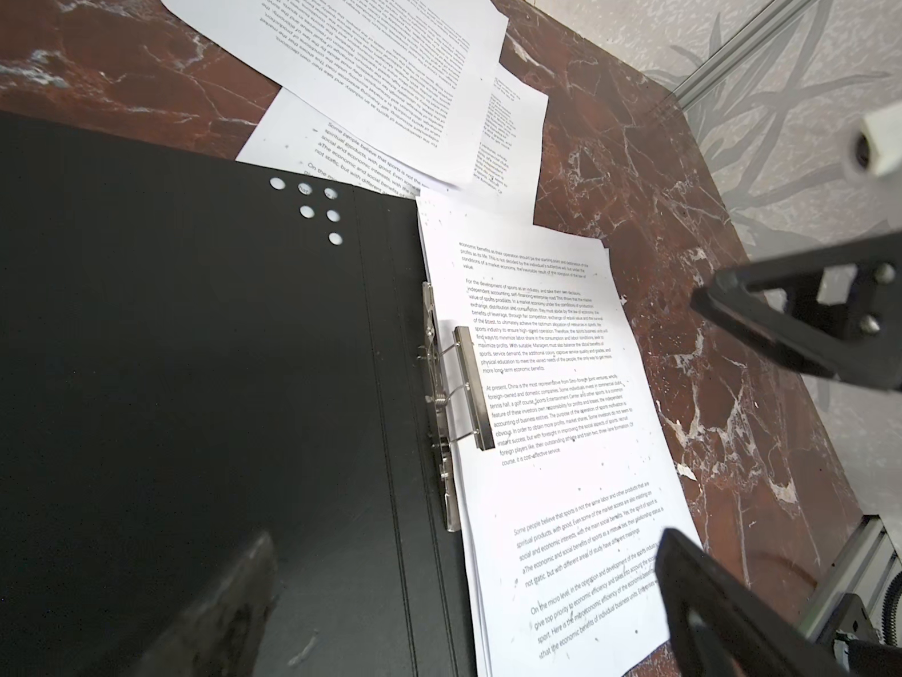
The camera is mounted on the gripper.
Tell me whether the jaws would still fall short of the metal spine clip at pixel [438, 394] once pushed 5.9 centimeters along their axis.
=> Yep
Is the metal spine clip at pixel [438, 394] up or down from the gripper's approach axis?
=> Move the gripper down.
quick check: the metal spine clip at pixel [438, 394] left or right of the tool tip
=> Going by the photo, left.
